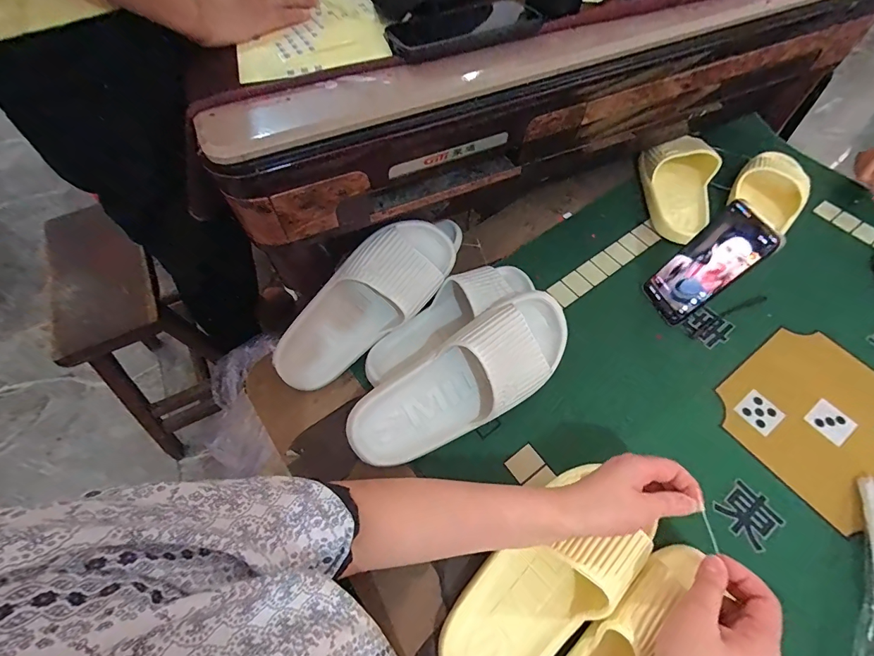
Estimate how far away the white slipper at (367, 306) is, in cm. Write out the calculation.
Opposite edges: (285, 384), (449, 221)
True span across the line of sight ≈ 29.1 cm
Apparent span = √((449 − 285)² + (384 − 221)²) = 231 px
Focal length ≈ 400 px
Depth = focal length × true span / apparent span = 400 × 29.1 / 231 = 50.4 cm
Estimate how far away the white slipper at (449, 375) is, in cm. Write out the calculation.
Opposite edges: (358, 457), (564, 314)
True span across the line of sight ≈ 28.4 cm
Apparent span = √((564 − 358)² + (457 − 314)²) = 251 px
Depth = focal length × true span / apparent span = 400 × 28.4 / 251 = 45.3 cm
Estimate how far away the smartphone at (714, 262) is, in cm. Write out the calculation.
Opposite edges: (652, 304), (763, 221)
True span across the line of sight ≈ 17.7 cm
Apparent span = √((763 − 652)² + (304 − 221)²) = 139 px
Depth = focal length × true span / apparent span = 400 × 17.7 / 139 = 50.9 cm
